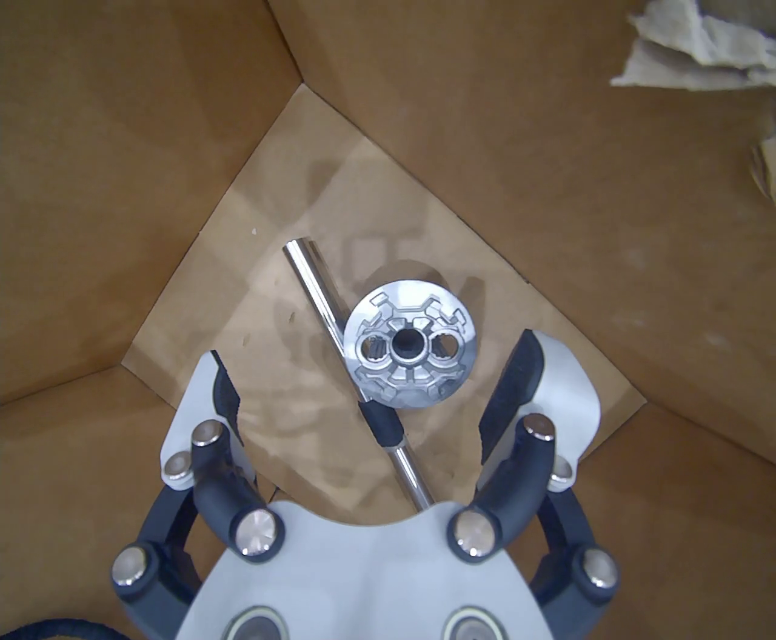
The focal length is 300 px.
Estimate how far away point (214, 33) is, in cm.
9.8
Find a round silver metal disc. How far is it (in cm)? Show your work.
Position in the image: (412, 348)
Edges: (344, 346), (475, 341)
Apparent size = sqrt((475 - 344)^2 + (346 - 341)^2) = 131 px
True size ≈ 5.5 cm
Distance = focal length * true size / apparent size = 300 * 5.5 / 131 = 12.6 cm
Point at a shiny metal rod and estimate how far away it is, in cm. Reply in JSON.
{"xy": [319, 291], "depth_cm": 16.6}
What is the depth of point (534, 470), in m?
0.063
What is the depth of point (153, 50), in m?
0.085
